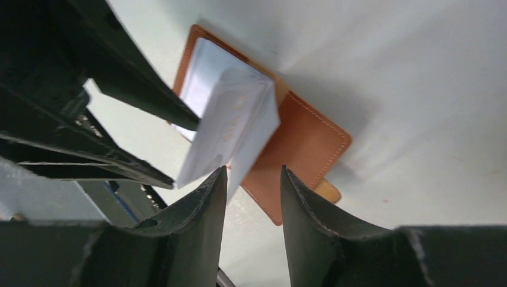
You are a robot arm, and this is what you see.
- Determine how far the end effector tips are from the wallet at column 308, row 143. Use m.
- 0.073 meters.
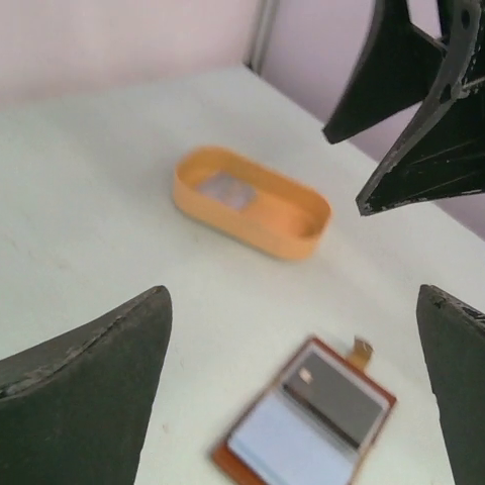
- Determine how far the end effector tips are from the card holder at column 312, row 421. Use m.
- 0.264 meters.
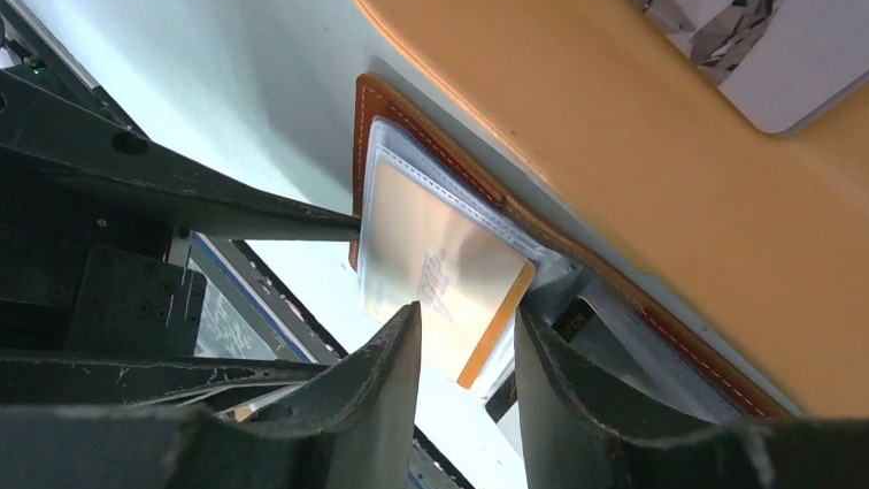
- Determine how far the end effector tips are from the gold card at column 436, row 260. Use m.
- 0.019 meters.
